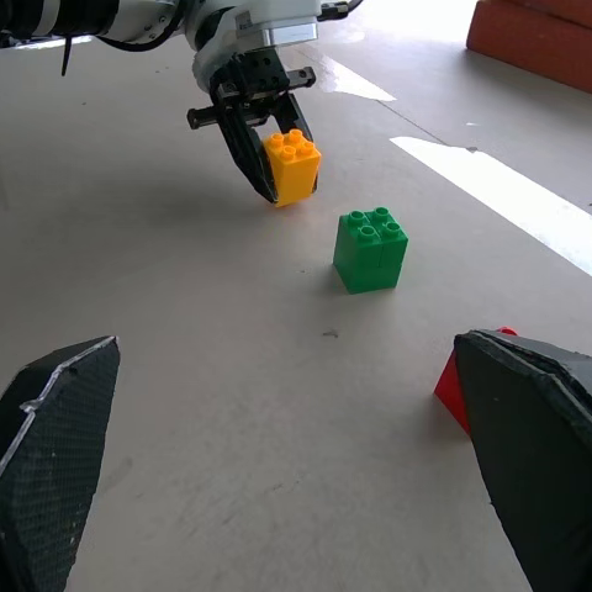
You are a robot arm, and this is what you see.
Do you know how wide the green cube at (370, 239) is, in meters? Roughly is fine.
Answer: 0.04 meters
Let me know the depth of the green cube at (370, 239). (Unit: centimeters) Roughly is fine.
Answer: 27 centimeters
